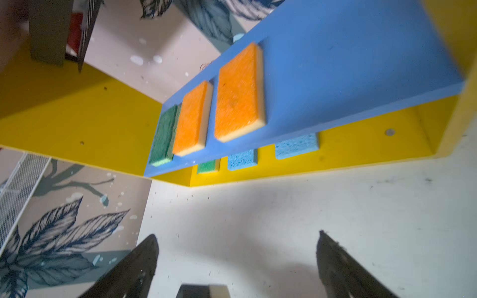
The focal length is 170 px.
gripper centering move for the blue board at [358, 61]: 105 mm right, then 84 mm up
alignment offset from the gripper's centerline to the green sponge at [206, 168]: 77 mm left, then 155 mm down
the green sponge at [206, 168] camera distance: 436 mm
